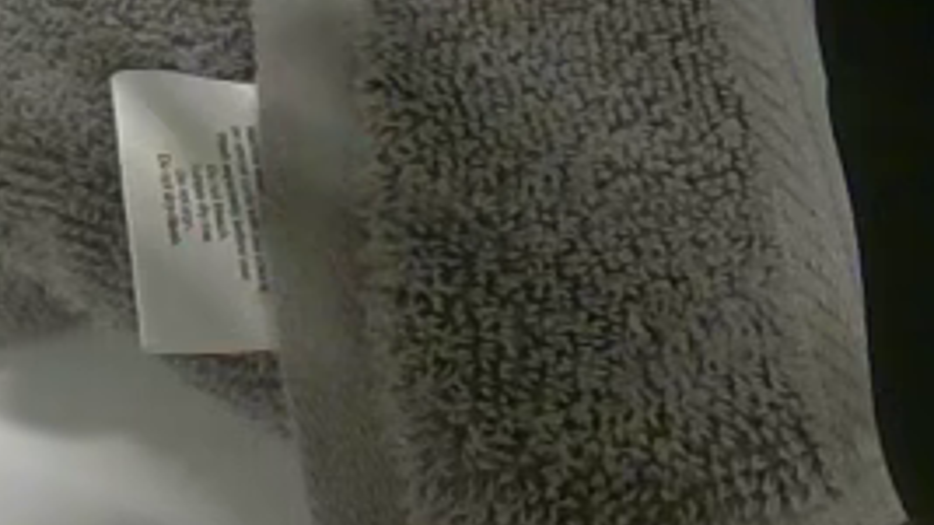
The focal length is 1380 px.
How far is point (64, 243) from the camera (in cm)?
20.3
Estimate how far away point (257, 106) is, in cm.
20.5
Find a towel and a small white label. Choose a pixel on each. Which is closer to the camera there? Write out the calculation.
Towel: pixel (571, 393), depth ~ 16.6 cm
Small white label: pixel (183, 124), depth ~ 20.4 cm
Depths: 16.6 < 20.4
Closer to the camera: towel
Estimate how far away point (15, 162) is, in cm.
20.5
